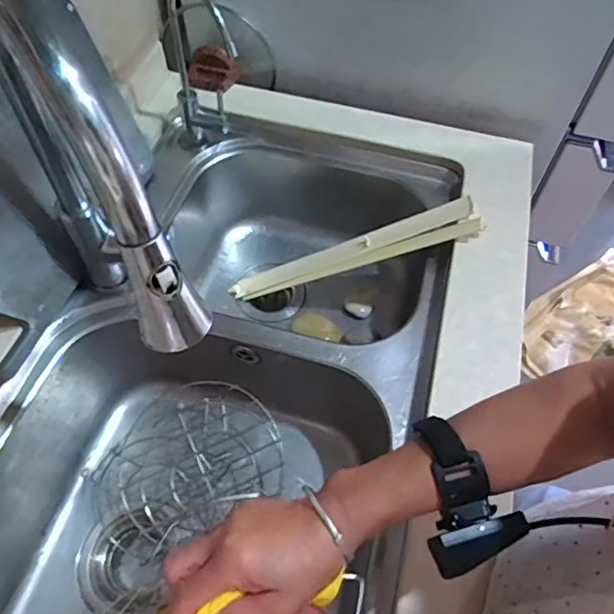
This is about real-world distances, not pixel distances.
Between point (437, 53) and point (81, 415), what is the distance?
657 millimetres

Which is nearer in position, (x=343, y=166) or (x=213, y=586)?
(x=213, y=586)

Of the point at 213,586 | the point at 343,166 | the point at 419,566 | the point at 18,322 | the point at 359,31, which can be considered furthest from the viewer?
the point at 343,166

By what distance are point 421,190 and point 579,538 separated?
0.51 m

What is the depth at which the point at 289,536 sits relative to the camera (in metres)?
0.36

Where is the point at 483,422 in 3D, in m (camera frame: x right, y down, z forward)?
(0.129, 0.085, 0.392)

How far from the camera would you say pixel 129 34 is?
28.78 inches

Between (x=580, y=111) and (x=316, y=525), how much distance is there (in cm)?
78.5

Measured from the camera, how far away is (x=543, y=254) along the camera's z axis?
0.99 m

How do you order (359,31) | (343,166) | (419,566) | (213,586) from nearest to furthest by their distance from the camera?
(213,586), (419,566), (359,31), (343,166)

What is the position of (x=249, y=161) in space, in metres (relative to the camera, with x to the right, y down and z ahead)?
(-0.087, -0.220, 0.811)

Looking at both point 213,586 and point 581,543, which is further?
point 581,543

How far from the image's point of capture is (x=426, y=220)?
71.0 cm

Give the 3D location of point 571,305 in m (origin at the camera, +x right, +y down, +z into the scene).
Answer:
(0.782, -0.004, 1.563)

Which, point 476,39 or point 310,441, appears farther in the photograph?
point 310,441

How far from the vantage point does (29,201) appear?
573 millimetres

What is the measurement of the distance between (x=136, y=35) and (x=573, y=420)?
28.61 inches

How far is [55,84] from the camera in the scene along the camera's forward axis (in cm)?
28.4

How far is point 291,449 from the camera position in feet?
2.40

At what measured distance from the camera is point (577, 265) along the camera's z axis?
5.475ft

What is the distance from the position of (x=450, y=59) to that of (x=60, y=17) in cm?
47.1

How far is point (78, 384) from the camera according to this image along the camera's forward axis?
68.4cm

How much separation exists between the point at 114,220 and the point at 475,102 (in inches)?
24.89
